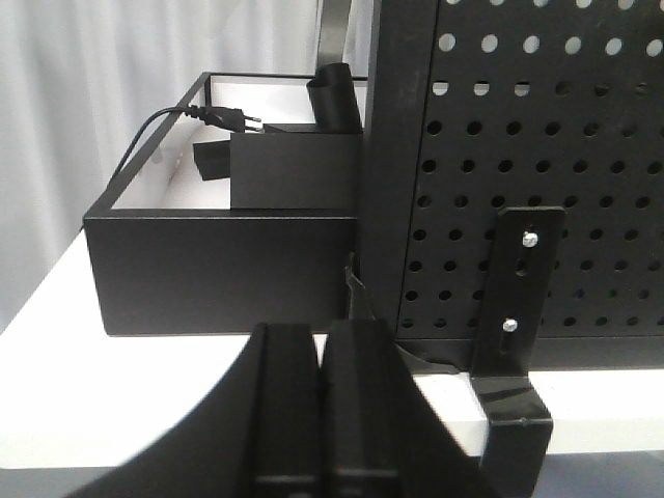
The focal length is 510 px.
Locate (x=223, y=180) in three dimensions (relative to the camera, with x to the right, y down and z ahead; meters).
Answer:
(-0.082, -0.041, 0.439)

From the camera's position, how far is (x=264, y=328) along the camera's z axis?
0.107m

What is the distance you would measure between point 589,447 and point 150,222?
0.787 ft

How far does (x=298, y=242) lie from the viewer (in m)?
0.259

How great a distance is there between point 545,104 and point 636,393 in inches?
6.25

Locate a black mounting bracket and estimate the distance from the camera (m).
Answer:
[516,343], 0.249 m

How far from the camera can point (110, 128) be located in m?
0.930

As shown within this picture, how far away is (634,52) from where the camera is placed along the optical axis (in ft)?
0.635

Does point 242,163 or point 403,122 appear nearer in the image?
point 403,122

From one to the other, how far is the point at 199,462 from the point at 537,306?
21.1cm

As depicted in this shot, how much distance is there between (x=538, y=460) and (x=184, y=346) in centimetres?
18.5

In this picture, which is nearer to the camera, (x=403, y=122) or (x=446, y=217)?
(x=403, y=122)

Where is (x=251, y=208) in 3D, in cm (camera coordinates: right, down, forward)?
(-3.4, -1.0, 25.7)

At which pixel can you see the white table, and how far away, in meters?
[115,398], 0.245 meters

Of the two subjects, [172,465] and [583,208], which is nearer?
[172,465]

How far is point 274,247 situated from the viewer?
259mm

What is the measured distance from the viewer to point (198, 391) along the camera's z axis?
25.0 centimetres

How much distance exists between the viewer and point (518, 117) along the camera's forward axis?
0.203 m

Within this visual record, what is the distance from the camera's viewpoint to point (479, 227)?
224mm

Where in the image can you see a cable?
(217, 115)

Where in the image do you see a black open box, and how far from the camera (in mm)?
(223, 265), 262 mm
